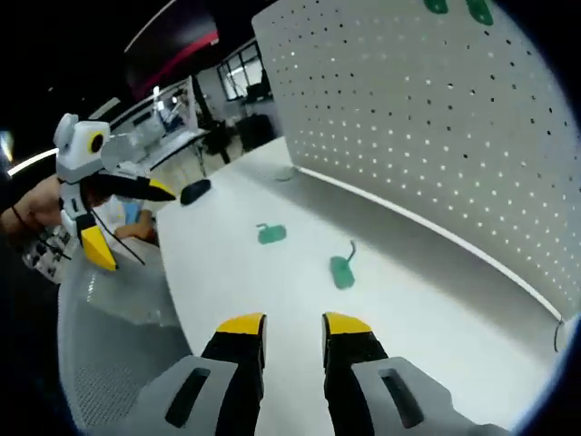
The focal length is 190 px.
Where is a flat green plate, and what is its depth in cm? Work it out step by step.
Location: (271, 234)
Endpoints: (259, 233), (286, 233)
Apparent size = 286 - 259 = 27 px
Actual size ≈ 4.3 cm
Distance = focal length * actual size / apparent size = 190 * 4.3 / 27 = 30.3 cm
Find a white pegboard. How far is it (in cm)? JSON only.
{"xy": [436, 127], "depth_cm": 15.4}
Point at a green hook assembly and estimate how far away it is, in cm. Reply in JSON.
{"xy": [341, 270], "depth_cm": 22.4}
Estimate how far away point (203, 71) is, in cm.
375.5
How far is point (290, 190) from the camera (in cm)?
38.4
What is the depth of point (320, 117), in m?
0.285
